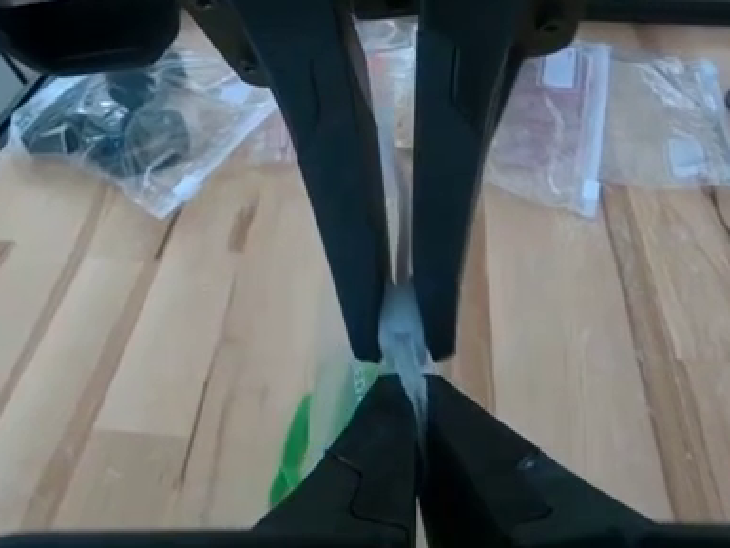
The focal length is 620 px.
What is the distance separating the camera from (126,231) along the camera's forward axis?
1.178ft

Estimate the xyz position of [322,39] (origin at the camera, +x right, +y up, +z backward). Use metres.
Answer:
(-0.007, 0.039, -0.104)

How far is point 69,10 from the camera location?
0.480ft

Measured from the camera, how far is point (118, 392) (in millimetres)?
285

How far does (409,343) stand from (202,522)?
0.594 feet

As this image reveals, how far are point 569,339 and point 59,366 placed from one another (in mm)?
249

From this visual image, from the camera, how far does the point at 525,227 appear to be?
14.19 inches

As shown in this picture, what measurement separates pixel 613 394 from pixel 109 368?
0.24 metres

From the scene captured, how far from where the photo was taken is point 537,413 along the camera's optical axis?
0.907 feet

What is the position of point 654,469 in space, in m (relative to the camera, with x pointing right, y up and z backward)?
(0.122, -0.082, -0.258)

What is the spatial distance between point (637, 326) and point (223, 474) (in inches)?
8.36

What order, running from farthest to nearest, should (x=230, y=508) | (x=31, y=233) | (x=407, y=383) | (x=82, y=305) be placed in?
(x=31, y=233) > (x=82, y=305) > (x=230, y=508) > (x=407, y=383)

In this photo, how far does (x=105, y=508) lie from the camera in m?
0.25

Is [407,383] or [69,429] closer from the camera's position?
[407,383]

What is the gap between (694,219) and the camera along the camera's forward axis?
0.36 meters

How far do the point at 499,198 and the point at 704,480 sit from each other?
0.19 metres

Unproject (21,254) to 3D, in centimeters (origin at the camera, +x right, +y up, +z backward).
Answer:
(-19.5, 1.1, -34.7)

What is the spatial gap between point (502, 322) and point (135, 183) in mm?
230

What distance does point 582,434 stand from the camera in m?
0.27

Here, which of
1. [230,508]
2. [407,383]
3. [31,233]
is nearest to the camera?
[407,383]

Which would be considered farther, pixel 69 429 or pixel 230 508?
pixel 69 429

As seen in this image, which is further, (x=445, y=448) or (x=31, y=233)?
(x=31, y=233)

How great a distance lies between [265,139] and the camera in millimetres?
406
